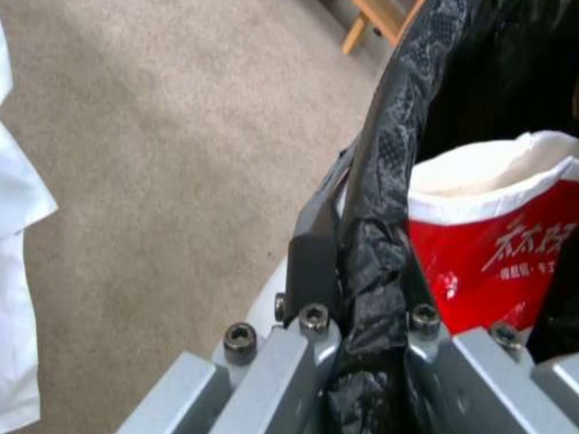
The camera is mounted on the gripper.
Q: distance between pixel 482,235 and the red-white paper cup at 508,237? [inches] ~0.5 inches.
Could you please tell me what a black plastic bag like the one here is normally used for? It is normally used for collecting rubbish.
Work out how far pixel 482,235 is from the camera's viewpoint. [inches] ~4.6 inches.
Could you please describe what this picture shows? A gripper's grey fingers are at the edge of a bin lined with a black plastic bag, which holds a red and white paper container, with beige carpet beyond.
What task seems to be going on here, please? Handling a bin's liner bag.
